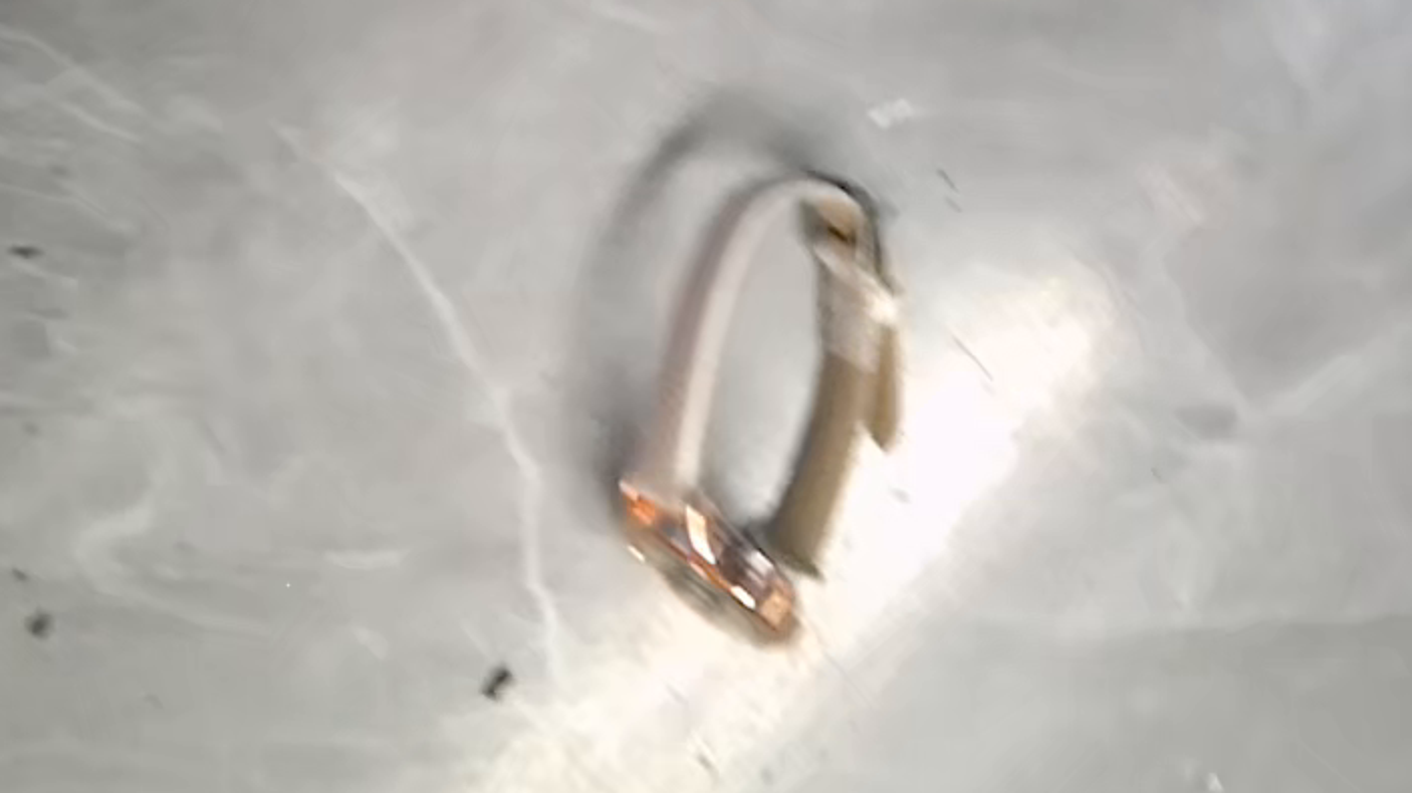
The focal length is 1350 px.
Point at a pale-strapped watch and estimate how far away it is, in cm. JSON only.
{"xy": [734, 563], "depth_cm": 21.6}
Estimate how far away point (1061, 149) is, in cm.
22.8
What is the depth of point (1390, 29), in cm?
24.1
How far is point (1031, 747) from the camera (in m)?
0.244
